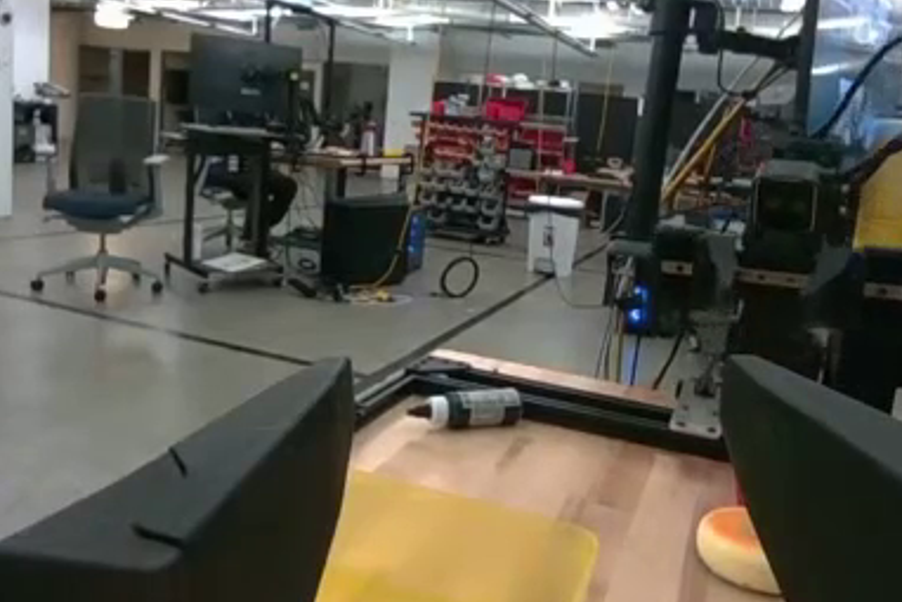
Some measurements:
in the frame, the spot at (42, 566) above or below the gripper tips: below
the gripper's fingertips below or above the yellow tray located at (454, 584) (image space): above
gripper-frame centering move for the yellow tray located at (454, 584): left by 0.024 metres and down by 0.312 metres
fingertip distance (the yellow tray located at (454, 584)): 0.426 metres
